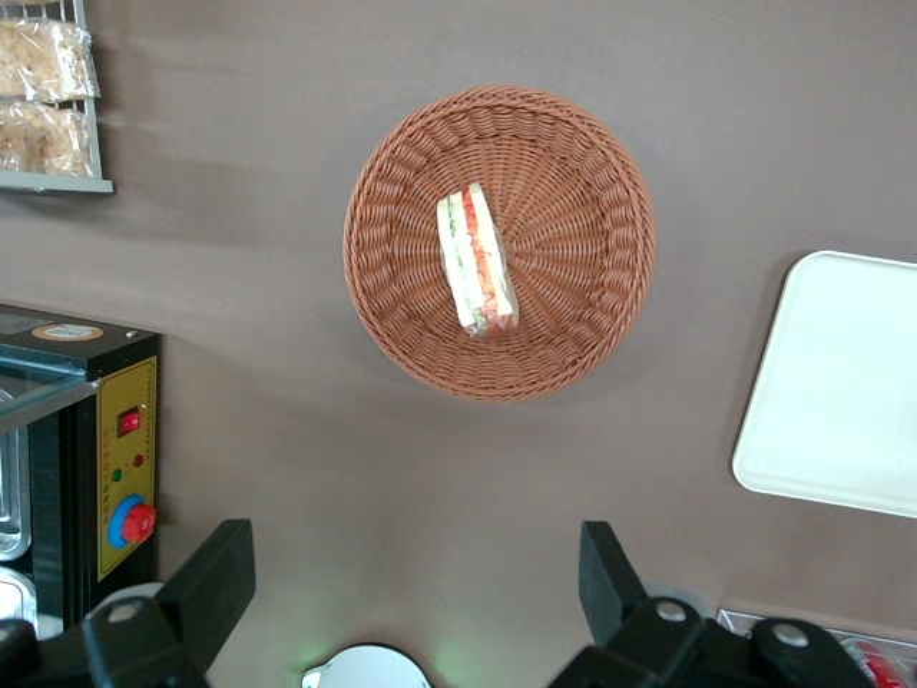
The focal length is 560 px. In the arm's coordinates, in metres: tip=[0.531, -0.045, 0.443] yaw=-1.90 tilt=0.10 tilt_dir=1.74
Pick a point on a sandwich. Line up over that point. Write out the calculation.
Sandwich: pixel (476, 261)
Spot straight below the gripper: (479, 333)
Error right in the picture: about -0.003 m
Error up in the picture: about 0.059 m
Picture right, in the arm's axes = (cos(yaw), sin(yaw)) = (cos(-1.90), sin(-1.90)) = (-0.323, -0.946)
Picture up, in the arm's axes = (-sin(yaw), cos(yaw)) = (0.946, -0.323)
Move = error right * picture right + error up * picture up = -0.003 * (-0.323, -0.946) + 0.059 * (0.946, -0.323) = (0.057, -0.016) m
New position = tip + move = (0.531, -0.045) + (0.057, -0.016) = (0.588, -0.061) m
Length of the move = sqrt(0.057^2 + (-0.016)^2) = 0.059 m
Already lined up (within 0.02 m)? 0.059 >= 0.02, so no
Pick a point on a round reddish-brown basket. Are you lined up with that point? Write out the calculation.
Round reddish-brown basket: pixel (389, 215)
Spot straight below the gripper: (479, 333)
Error right in the picture: about -0.095 m
Error up in the picture: about 0.101 m
Picture right, in the arm's axes = (cos(yaw), sin(yaw)) = (cos(-1.90), sin(-1.90)) = (-0.323, -0.946)
Picture up, in the arm's axes = (-sin(yaw), cos(yaw)) = (0.946, -0.323)
Move = error right * picture right + error up * picture up = -0.095 * (-0.323, -0.946) + 0.101 * (0.946, -0.323) = (0.126, 0.057) m
New position = tip + move = (0.531, -0.045) + (0.126, 0.057) = (0.657, 0.012) m
Length of the move = sqrt(0.126^2 + 0.057^2) = 0.138 m
Lined up (within 0.02 m)? 0.138 >= 0.02, so no
